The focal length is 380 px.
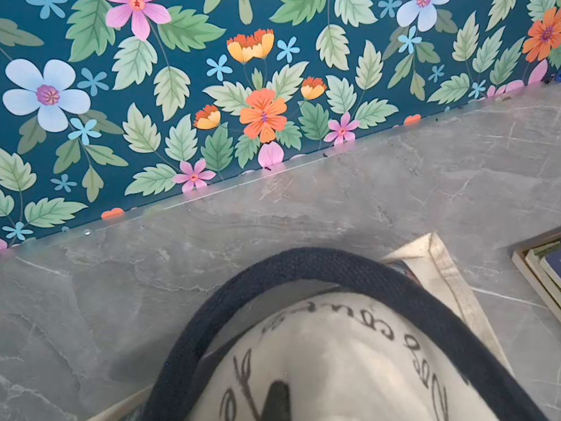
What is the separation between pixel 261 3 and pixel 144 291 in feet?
1.19

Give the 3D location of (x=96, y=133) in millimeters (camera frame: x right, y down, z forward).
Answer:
(-240, -96, 508)

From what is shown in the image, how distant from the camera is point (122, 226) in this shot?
1.850 ft

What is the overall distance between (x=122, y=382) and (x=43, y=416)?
78 mm

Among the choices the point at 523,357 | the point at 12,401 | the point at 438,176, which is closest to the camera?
the point at 523,357

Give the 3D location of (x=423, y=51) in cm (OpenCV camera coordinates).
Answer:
(21.6, -22.6, 54.9)

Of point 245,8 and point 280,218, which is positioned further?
point 280,218

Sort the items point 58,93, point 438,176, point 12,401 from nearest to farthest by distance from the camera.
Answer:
1. point 12,401
2. point 58,93
3. point 438,176

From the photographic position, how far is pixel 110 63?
455 millimetres

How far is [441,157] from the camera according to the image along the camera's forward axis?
562mm

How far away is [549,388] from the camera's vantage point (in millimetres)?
354

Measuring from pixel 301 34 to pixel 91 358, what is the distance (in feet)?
1.44

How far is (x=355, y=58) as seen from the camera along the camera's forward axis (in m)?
0.53

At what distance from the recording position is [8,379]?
437mm

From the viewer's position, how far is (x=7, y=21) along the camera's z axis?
1.322 ft

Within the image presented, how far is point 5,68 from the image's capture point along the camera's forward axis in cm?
43.1

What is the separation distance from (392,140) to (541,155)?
21.7cm

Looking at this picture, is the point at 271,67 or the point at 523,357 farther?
the point at 271,67

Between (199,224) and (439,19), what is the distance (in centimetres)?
44.1

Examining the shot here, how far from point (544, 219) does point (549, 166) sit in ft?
0.33

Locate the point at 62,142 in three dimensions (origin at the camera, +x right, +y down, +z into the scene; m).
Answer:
(-0.280, -0.084, 0.503)

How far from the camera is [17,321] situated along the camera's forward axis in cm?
48.3

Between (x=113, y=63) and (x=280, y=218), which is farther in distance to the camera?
(x=280, y=218)
